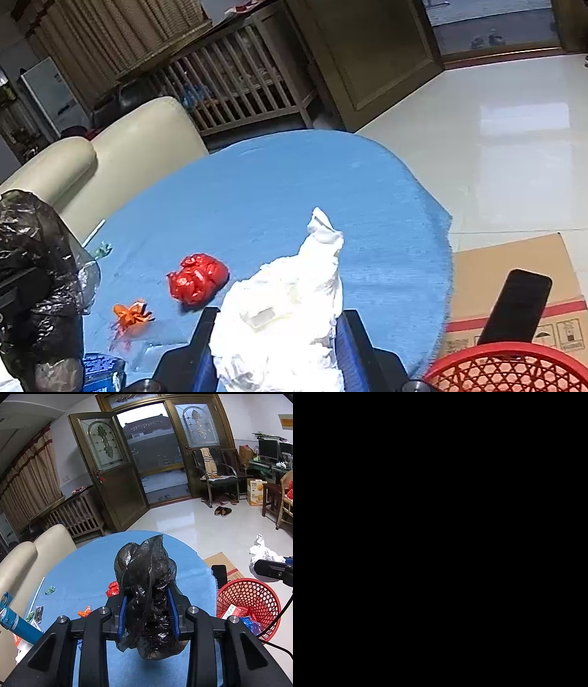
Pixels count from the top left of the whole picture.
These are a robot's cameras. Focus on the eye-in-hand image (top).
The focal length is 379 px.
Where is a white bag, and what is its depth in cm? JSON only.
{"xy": [288, 337], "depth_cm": 11.0}
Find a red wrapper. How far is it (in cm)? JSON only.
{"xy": [199, 275], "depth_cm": 47.8}
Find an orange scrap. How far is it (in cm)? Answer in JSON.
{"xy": [131, 315], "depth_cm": 52.0}
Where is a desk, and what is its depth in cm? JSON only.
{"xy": [270, 178], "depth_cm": 71.0}
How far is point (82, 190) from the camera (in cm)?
96.6
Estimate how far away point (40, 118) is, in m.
3.672
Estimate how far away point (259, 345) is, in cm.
10.8
